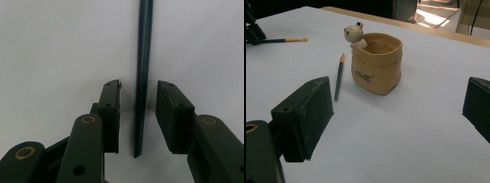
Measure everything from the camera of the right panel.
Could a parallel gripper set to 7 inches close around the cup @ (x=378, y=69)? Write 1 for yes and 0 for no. 1
